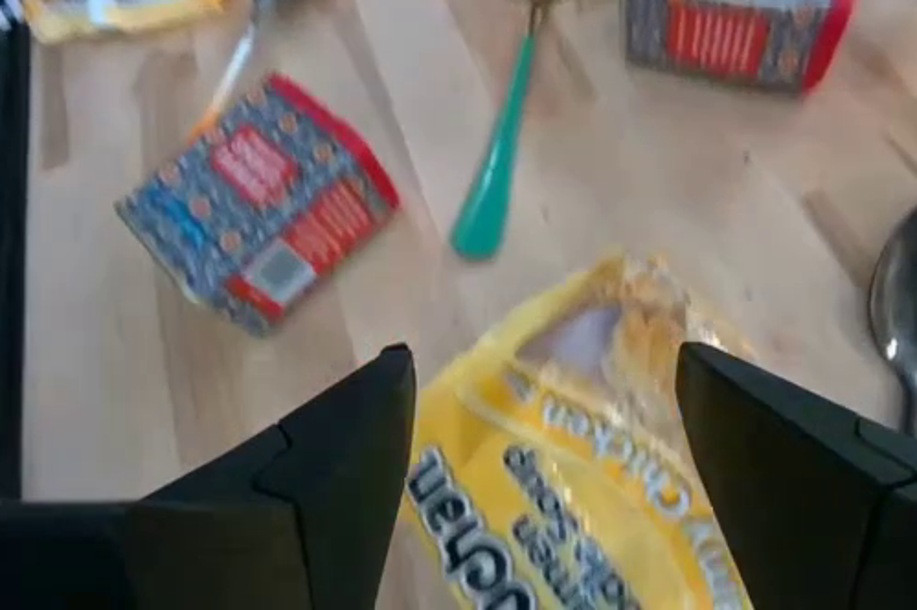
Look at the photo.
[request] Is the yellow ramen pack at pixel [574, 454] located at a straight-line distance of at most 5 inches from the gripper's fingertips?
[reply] yes
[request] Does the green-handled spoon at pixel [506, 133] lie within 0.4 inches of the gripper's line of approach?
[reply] no
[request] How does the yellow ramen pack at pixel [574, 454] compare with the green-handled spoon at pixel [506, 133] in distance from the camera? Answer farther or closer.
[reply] closer
